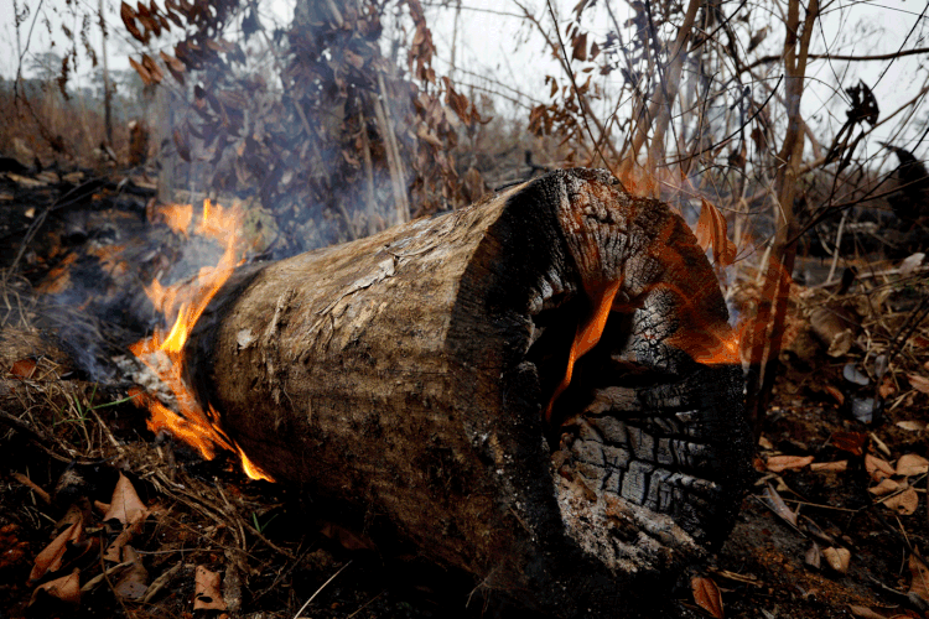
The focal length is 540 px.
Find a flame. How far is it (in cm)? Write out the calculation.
Location: (175, 342)
Endpoints: (187, 443), (204, 201)
Apparent size = √((204 - 187)² + (443 - 201)²) = 243 px
Actual size ≈ 41.7 cm
Depth = focal length · actual size / apparent size = 540 · 41.7 / 243 = 92.7 cm
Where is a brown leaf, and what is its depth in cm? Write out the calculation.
Location: (715, 234)
Endpoints: (700, 198), (726, 265)
Apparent size = √((726 - 700)² + (265 - 198)²) = 72 px
Actual size ≈ 9.1 cm
Depth = focal length · actual size / apparent size = 540 · 9.1 / 72 = 68.2 cm
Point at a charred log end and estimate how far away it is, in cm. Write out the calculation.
Location: (619, 398)
Endpoints: (571, 171), (631, 594)
Apparent size = √((631 - 571)² + (594 - 171)²) = 427 px
Actual size ≈ 45.8 cm
Depth = focal length · actual size / apparent size = 540 · 45.8 / 427 = 57.9 cm
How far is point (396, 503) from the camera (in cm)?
54.0
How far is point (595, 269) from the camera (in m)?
0.566
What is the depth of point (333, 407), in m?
0.572
